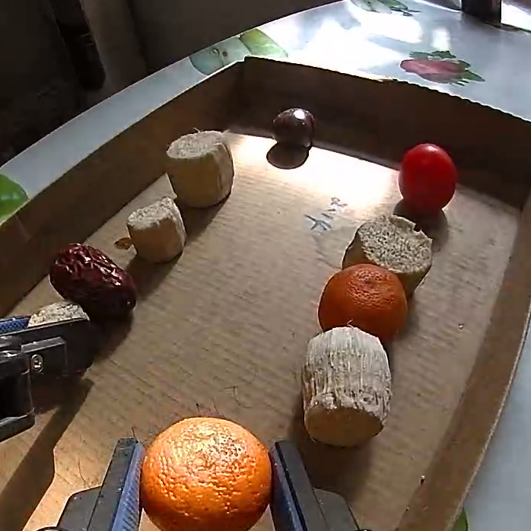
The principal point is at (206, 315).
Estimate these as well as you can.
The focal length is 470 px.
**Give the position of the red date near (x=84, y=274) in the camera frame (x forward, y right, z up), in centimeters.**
(18.1, -4.7, 2.2)

